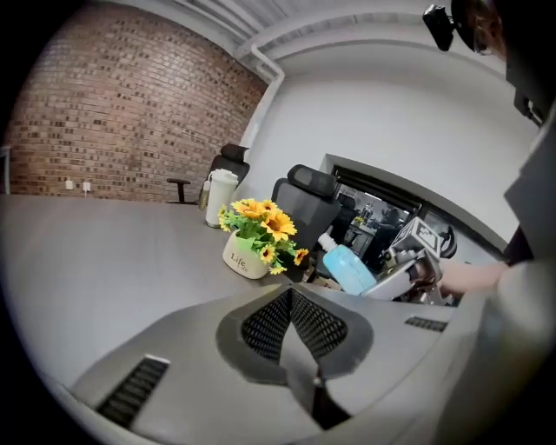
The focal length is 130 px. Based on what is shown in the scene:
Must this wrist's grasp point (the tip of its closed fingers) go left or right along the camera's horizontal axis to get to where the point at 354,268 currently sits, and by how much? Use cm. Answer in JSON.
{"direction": "right", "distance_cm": 8.1}

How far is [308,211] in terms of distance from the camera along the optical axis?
2.937ft

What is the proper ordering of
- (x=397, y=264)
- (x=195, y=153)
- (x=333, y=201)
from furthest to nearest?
(x=195, y=153), (x=333, y=201), (x=397, y=264)

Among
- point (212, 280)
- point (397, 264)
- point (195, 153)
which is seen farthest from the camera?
point (195, 153)

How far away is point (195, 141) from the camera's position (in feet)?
4.167

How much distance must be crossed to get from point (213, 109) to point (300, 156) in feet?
4.223

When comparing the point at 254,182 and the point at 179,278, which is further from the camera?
the point at 254,182

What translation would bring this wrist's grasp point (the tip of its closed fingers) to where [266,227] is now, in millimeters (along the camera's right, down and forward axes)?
(-50, -35, 134)

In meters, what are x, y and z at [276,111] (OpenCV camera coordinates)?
(-0.158, -1.383, 1.432)

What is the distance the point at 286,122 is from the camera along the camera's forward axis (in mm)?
1335

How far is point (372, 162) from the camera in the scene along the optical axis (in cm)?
84.9

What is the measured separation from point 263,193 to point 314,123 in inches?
36.13

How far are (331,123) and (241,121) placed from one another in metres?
1.280

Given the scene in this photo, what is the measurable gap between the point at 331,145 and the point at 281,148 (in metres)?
0.564

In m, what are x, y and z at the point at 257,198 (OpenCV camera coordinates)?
(-0.370, -0.224, 1.521)

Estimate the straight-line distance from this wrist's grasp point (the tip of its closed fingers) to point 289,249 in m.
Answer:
0.162

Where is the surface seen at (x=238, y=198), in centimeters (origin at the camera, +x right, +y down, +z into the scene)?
(-70.2, -26.3, 174.7)

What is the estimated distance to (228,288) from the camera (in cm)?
23.0

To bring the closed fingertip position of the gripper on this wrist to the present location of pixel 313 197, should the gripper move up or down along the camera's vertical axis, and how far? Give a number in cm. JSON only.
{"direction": "up", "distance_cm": 19.0}

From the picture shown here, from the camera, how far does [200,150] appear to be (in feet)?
4.484

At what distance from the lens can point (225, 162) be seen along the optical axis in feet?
3.799

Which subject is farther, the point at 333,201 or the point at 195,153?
the point at 195,153

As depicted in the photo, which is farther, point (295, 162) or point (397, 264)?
point (295, 162)

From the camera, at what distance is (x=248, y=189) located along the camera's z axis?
5.348 feet

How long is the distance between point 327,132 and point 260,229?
119.8 centimetres

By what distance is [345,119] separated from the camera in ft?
3.148

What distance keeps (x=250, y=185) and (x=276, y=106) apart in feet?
3.750
